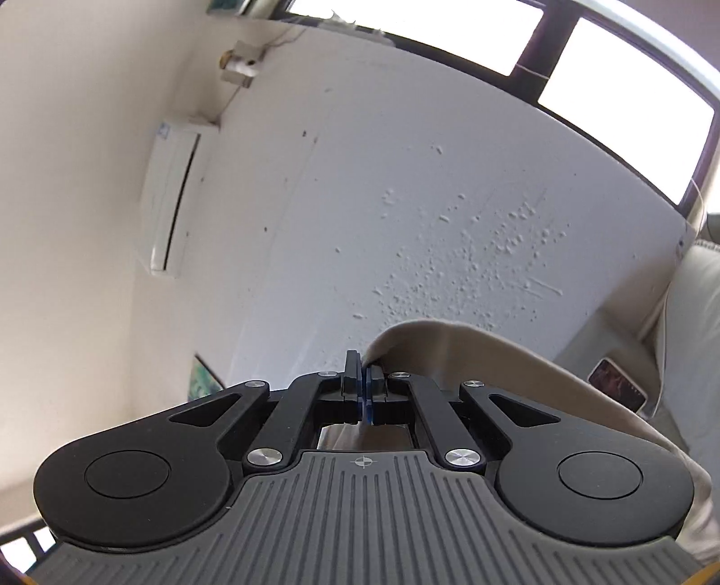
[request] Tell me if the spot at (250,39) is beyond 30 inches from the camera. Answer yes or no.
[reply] Yes.
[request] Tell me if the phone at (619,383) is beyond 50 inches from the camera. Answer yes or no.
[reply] No.
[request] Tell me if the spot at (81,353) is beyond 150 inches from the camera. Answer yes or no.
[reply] No.
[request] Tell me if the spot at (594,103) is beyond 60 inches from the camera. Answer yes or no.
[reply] No.
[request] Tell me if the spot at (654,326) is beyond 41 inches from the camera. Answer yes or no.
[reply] No.
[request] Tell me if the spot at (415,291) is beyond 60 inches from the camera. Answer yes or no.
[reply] No.
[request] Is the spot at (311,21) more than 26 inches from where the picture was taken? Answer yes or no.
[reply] Yes.
